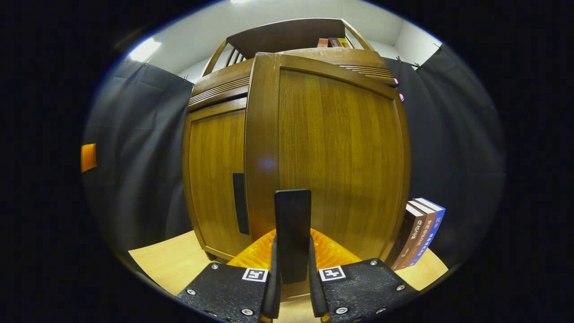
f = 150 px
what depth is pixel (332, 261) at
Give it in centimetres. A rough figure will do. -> 8 centimetres
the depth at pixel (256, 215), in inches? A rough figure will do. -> 6 inches
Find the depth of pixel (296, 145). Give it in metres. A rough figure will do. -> 0.15 metres
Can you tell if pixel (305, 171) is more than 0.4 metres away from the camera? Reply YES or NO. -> NO
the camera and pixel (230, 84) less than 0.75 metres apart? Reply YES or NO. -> YES
